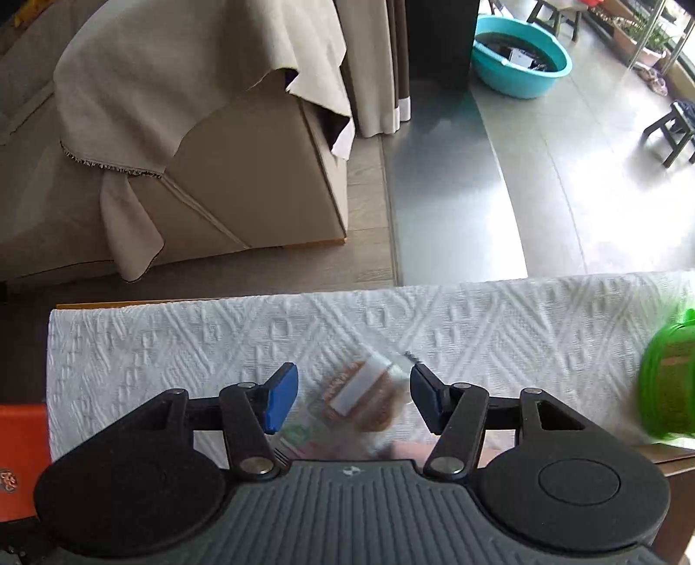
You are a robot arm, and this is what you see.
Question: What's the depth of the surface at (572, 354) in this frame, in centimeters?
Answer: ~15.8 centimeters.

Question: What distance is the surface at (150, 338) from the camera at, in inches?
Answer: ~7.7 inches.

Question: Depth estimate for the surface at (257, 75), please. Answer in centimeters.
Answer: ~19.9 centimeters.

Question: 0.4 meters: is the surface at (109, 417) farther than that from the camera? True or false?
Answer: False.

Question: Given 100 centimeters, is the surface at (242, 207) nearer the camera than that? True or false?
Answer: True.

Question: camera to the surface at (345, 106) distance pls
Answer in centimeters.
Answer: ~32.6 centimeters.

